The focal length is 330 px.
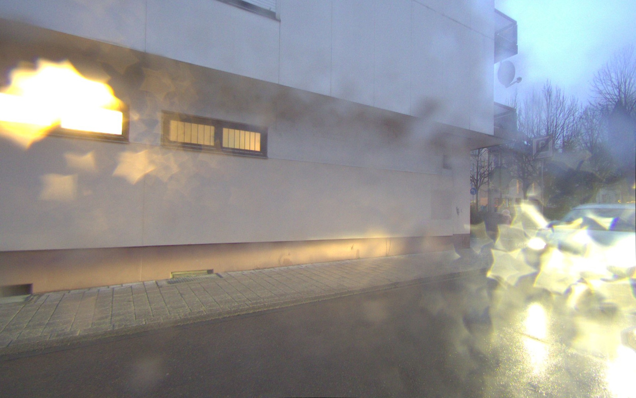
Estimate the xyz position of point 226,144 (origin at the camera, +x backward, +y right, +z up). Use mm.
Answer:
(-7028, -2016, 1179)

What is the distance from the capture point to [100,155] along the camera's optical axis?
228 inches

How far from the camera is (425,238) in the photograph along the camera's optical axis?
33.6 feet

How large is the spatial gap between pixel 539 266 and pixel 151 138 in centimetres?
808

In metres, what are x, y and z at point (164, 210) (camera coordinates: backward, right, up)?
(-6.31, -3.02, -0.16)

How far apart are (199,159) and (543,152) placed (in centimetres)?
1260

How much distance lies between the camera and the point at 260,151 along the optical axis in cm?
743

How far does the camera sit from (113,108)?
597 centimetres

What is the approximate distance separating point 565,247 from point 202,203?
24.1 ft

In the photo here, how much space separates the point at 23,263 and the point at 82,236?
33.9 inches

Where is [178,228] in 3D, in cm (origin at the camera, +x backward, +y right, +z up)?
(-644, -280, -52)

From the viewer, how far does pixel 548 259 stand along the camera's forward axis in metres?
6.60

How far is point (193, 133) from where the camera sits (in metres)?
6.72

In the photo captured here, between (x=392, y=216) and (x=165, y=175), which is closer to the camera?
(x=165, y=175)

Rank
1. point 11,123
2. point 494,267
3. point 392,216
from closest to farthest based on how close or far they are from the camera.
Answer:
point 11,123
point 494,267
point 392,216

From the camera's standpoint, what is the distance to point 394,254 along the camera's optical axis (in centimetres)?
924

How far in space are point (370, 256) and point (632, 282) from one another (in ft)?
17.1

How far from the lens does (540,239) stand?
6784mm

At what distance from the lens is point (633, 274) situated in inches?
228

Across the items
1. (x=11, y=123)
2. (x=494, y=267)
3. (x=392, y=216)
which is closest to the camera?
(x=11, y=123)

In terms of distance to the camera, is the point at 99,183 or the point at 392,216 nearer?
the point at 99,183

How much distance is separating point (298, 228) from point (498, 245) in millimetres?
7404

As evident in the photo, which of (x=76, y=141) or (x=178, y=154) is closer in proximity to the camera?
(x=76, y=141)
